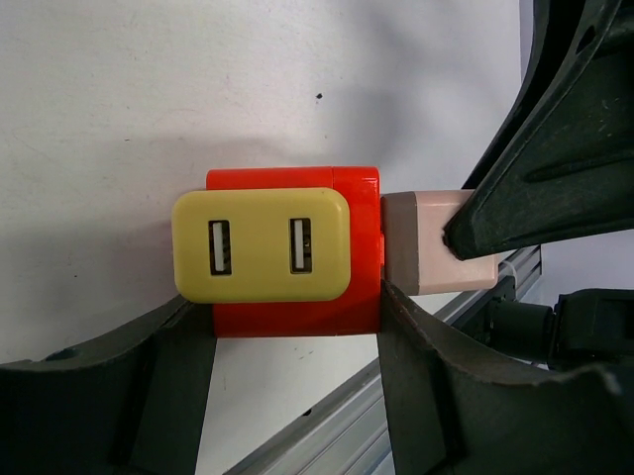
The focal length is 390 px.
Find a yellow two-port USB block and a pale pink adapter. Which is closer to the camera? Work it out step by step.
Yellow two-port USB block: at (261, 244), depth ≈ 8.4 cm
Pale pink adapter: at (426, 252), depth ≈ 14.6 cm
Compare the depths: 8.4 < 14.6
Answer: yellow two-port USB block
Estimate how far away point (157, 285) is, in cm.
15.7
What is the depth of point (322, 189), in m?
0.087
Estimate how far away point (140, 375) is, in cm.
7.9
